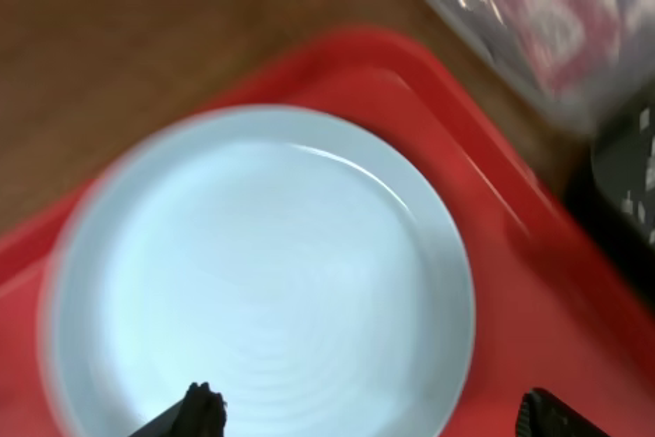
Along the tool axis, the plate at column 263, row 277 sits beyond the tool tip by 116 millimetres.
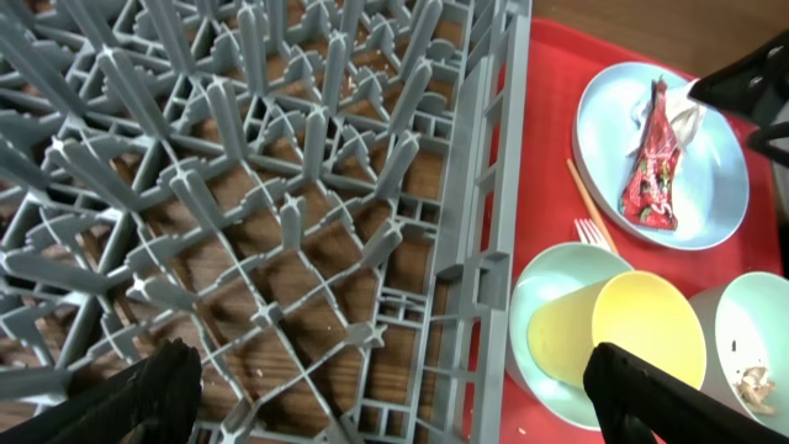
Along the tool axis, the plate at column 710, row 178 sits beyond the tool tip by 293 millimetres.
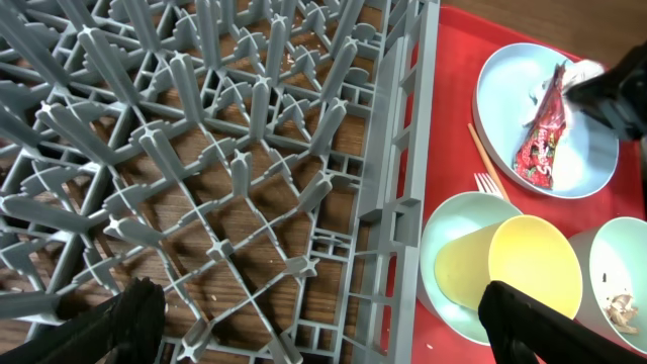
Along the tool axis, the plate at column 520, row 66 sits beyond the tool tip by 333 millimetres.
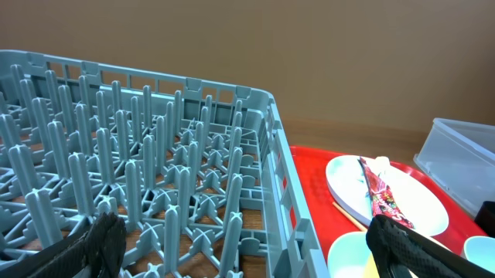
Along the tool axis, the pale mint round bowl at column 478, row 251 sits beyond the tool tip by 142 millimetres.
